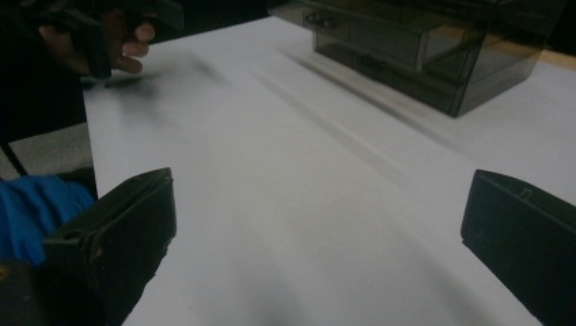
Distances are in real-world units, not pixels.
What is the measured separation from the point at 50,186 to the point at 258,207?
0.227 m

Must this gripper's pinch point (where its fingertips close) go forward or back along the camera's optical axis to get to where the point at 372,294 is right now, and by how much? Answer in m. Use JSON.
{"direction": "forward", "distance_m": 0.056}

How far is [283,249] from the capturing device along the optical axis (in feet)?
0.639

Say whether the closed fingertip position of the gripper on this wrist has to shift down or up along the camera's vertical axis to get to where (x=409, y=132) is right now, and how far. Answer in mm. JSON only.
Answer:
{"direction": "up", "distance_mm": 35}

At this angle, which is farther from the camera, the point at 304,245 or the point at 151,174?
the point at 304,245

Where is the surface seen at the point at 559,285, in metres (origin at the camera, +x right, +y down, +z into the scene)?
(0.058, 0.027, 0.063)

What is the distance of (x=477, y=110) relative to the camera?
29.5cm

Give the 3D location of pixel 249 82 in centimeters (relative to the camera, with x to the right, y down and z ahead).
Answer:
(-4.9, -10.3, 37.8)

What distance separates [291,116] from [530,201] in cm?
25.6

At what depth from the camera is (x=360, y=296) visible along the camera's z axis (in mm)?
167

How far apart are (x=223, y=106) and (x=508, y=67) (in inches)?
11.70

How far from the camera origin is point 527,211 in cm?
6.8

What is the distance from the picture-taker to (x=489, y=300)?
0.526ft

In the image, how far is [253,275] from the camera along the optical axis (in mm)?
183

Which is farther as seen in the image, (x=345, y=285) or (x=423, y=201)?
(x=423, y=201)

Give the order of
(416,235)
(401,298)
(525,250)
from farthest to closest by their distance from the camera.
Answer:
1. (416,235)
2. (401,298)
3. (525,250)

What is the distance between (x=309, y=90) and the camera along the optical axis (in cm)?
35.1

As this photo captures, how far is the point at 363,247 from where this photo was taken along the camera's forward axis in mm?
191

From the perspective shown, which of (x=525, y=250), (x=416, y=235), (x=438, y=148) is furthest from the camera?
(x=438, y=148)

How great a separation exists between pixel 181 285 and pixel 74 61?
34.9 cm

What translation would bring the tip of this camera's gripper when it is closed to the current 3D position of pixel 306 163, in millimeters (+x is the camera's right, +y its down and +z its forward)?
(7, -6, 143)

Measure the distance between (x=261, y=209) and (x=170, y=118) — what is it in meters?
0.175

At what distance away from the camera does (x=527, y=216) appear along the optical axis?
6.8 cm

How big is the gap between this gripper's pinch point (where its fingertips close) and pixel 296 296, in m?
0.092

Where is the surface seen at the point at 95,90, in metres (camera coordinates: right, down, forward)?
(-0.261, -0.099, 0.399)

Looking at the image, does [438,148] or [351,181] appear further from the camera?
[438,148]
